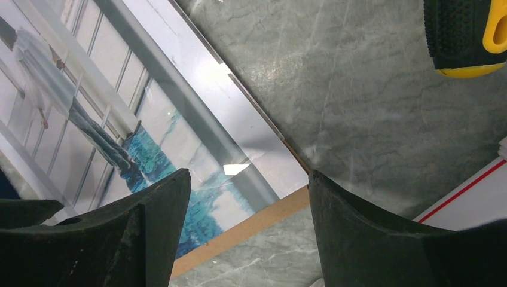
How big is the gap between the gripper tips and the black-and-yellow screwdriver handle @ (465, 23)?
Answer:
11.4 centimetres.
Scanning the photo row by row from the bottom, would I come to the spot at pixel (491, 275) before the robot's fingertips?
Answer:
Yes.
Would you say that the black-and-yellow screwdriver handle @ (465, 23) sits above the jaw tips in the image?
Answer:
Yes.
